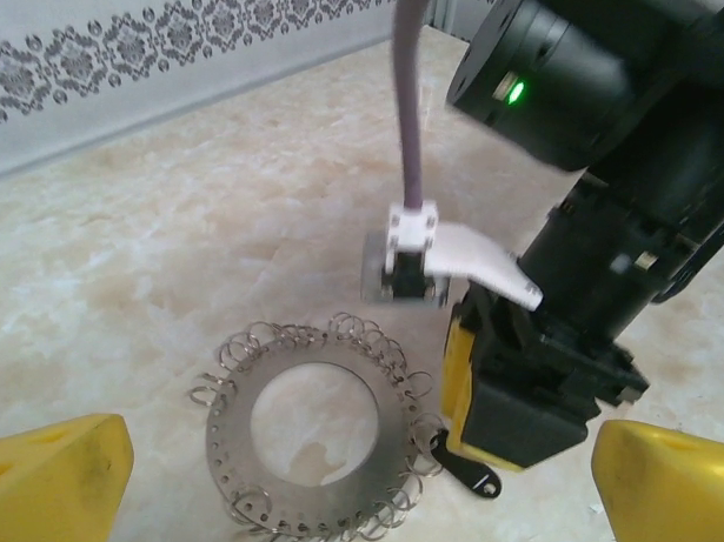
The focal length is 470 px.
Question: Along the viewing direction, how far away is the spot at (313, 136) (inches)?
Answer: 20.9 in

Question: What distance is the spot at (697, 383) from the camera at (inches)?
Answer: 13.3 in

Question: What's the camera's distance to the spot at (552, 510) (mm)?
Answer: 276 mm

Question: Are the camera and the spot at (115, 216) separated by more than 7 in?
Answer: yes

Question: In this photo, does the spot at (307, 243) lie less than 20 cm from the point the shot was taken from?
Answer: no

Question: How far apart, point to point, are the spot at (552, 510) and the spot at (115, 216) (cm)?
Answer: 42.7 cm

